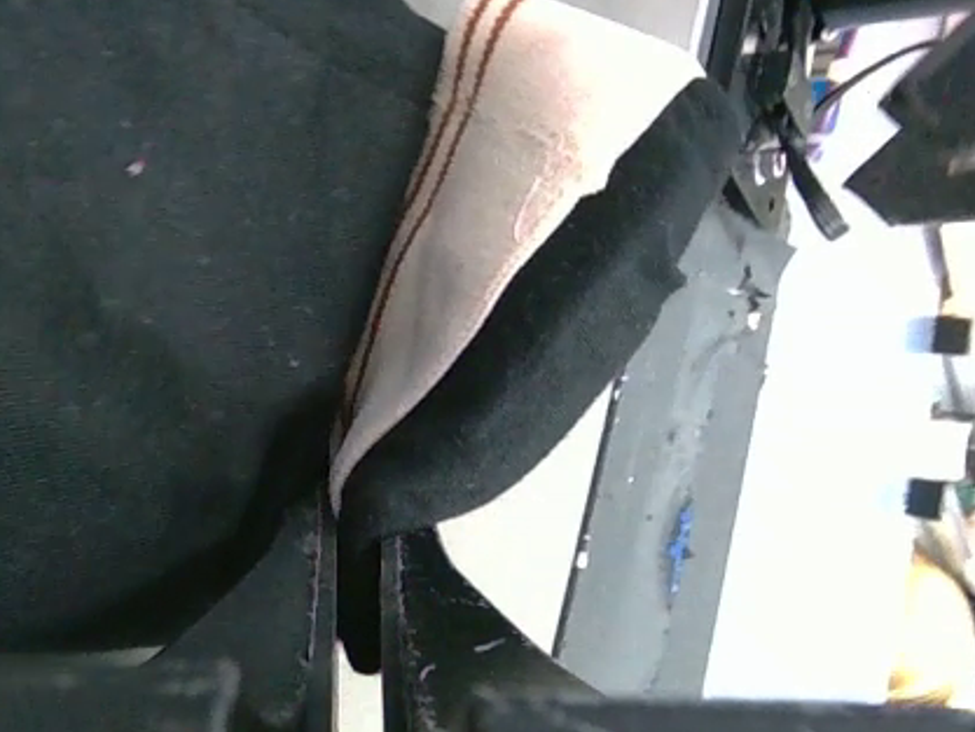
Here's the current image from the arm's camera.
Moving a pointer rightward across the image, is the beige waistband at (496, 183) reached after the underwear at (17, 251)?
yes
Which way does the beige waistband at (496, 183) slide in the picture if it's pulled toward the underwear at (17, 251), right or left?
left
